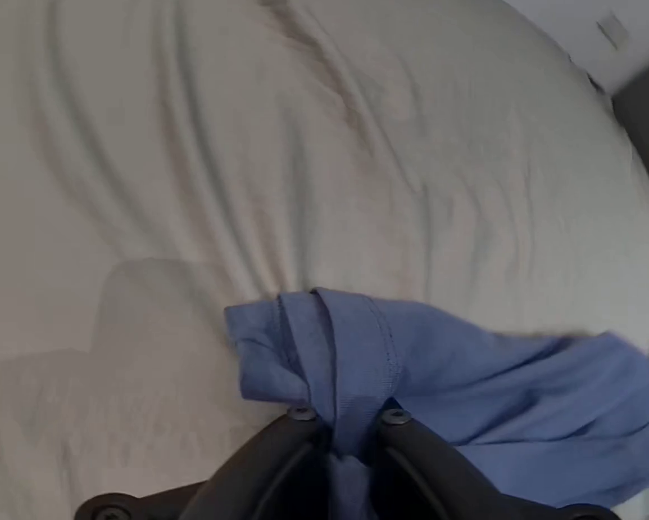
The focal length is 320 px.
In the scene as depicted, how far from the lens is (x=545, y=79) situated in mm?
397

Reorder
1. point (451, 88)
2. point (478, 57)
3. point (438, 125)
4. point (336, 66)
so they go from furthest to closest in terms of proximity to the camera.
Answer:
point (478, 57), point (451, 88), point (438, 125), point (336, 66)

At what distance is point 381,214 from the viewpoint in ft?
0.519

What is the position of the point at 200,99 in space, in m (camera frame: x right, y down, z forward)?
(-0.065, -0.080, 0.143)

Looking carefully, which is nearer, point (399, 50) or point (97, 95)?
point (97, 95)

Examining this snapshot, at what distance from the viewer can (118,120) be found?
12.6 centimetres

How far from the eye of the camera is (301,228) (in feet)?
0.465

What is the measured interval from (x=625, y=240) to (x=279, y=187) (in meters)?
0.468

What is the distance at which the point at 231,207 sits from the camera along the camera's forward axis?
0.133m

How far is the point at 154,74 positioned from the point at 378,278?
160 mm

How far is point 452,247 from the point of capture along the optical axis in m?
0.169

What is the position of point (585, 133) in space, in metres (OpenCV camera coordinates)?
(0.437, -0.217, 0.391)

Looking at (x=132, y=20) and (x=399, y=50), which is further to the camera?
(x=399, y=50)

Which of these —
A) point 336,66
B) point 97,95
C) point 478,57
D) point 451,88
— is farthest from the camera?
point 478,57

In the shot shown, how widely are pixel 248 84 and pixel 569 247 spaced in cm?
28.3

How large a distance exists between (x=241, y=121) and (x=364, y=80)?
93mm

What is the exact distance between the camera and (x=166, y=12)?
0.153 meters

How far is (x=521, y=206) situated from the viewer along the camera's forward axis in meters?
0.211

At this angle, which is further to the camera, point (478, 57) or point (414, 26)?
point (478, 57)

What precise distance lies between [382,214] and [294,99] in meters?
0.081

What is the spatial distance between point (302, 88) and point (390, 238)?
0.102m

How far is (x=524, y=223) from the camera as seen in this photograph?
20.5cm

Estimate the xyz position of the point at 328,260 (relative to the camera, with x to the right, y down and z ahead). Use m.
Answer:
(0.002, 0.000, 0.141)
